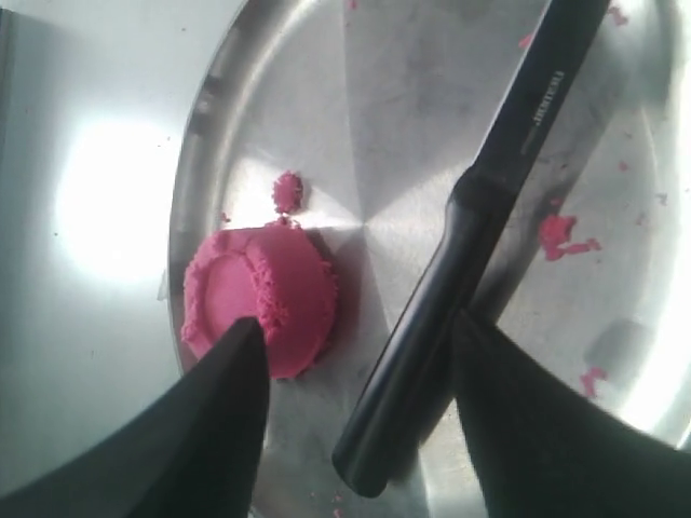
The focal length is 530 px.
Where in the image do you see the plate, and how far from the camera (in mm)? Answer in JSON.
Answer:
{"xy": [400, 120], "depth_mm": 220}

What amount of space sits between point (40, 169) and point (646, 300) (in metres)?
0.538

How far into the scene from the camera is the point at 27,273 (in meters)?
0.507

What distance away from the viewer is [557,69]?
0.527 ft

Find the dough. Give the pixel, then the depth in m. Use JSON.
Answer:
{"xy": [254, 297], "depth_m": 0.215}

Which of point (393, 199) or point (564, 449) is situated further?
point (393, 199)

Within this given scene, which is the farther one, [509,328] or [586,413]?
[509,328]

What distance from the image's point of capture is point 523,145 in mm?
165

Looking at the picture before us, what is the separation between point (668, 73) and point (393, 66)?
10.6cm

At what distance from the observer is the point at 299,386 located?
0.779ft

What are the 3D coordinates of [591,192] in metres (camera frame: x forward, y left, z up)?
(0.164, -0.075, 0.013)

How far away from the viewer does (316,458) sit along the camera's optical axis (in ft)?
0.737

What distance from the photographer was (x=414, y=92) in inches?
8.52

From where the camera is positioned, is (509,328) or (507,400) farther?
(509,328)

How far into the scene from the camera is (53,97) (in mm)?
526

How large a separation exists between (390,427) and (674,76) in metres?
0.138

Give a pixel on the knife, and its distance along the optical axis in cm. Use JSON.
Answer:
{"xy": [475, 216], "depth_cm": 16.9}

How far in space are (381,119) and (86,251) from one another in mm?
302

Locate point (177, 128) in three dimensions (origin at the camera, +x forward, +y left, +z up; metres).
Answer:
(0.354, 0.110, 0.071)

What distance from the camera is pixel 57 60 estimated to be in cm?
53.3
